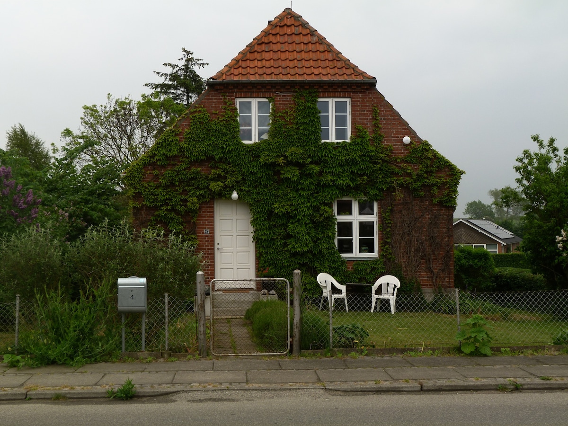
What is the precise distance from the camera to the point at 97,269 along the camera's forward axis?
8914mm

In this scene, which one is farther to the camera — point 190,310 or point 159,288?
point 190,310

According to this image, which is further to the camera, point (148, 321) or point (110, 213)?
point (110, 213)

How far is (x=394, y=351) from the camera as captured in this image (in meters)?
8.41

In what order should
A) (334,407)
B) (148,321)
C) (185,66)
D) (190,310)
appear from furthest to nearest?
1. (185,66)
2. (190,310)
3. (148,321)
4. (334,407)

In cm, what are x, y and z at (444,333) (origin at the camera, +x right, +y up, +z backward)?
(314, -236, -1011)

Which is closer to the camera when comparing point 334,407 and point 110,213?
point 334,407

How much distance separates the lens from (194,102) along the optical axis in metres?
14.2

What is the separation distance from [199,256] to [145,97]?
26019mm

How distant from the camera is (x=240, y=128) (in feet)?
46.6

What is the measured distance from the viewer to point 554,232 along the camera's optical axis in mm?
13234

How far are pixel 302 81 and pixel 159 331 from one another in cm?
816

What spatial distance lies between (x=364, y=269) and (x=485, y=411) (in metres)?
8.03

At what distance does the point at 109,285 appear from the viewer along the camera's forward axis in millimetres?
8281

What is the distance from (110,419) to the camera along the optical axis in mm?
5801

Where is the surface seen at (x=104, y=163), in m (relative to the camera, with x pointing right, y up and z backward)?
(-5.16, 1.42, -14.80)

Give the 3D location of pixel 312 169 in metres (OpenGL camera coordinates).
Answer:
(0.77, 1.17, -13.89)

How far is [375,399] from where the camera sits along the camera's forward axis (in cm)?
654

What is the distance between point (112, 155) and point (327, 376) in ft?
93.4

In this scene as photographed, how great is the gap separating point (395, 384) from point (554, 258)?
8.75 meters

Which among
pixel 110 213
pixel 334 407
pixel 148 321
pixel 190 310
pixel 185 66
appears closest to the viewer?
pixel 334 407

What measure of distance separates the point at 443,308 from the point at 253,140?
6.61 metres

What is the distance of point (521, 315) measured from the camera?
13.1m
